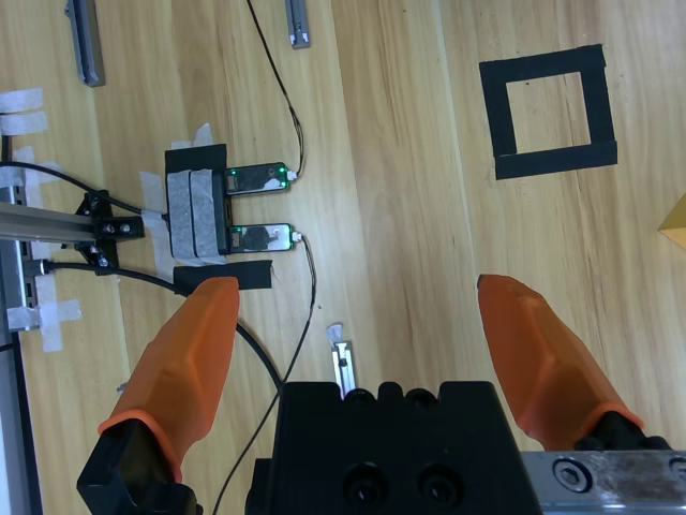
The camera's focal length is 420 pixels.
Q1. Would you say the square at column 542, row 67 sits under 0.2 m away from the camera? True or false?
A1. false

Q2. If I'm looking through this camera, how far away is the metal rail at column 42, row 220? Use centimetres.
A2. roughly 29 cm

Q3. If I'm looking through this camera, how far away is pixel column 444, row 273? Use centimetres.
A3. roughly 36 cm

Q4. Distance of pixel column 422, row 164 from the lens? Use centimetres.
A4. roughly 36 cm

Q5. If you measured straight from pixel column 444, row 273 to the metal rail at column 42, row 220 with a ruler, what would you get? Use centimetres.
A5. roughly 31 cm

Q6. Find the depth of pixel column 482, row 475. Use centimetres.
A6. roughly 7 cm

